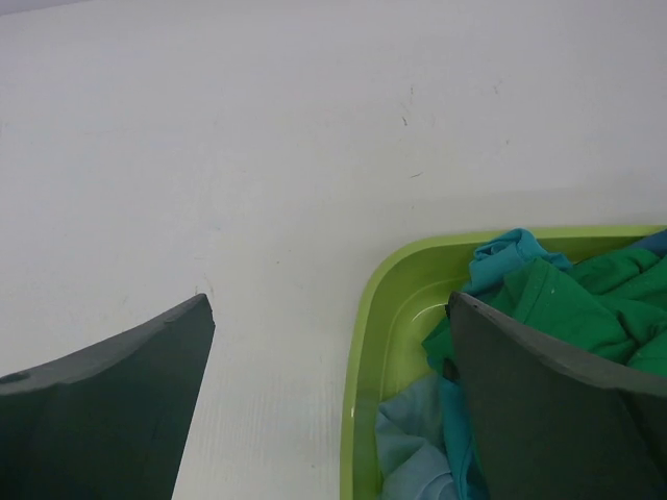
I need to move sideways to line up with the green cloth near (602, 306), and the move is fifteen centimetres to the right.
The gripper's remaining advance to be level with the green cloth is four centimetres.
